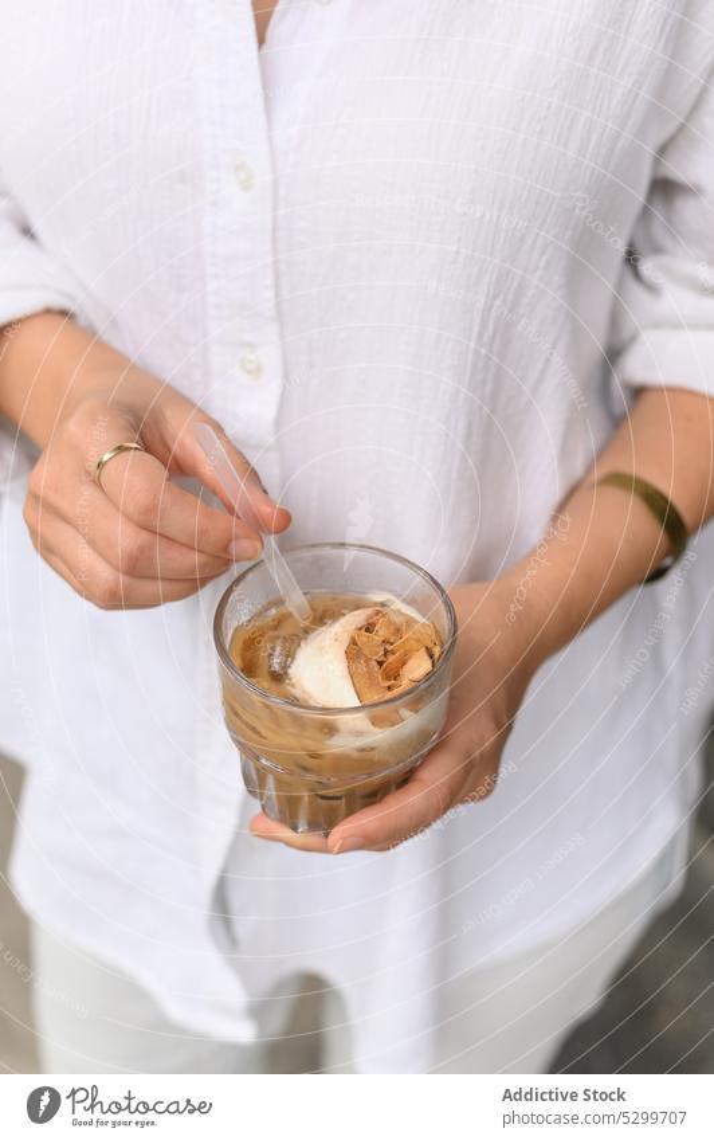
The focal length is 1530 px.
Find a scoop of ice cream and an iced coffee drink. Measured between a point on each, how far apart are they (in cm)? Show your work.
Scoop of ice cream: pixel (364, 657), depth ~ 52.6 cm
Iced coffee drink: pixel (334, 682), depth ~ 51.9 cm
Gap in the image plane ~ 1.3 cm
Depth gap = 52.6 - 51.9 = 0.7 cm
Straight-line distance = sqrt(gap in the image plane**2 + depth gap**2) = sqrt(1.3**2 + 0.7**2) = 1.5 cm
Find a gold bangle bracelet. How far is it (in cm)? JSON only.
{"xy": [655, 509], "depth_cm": 64.5}
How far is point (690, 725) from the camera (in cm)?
71.6
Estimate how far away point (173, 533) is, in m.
0.551
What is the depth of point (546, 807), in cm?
71.2
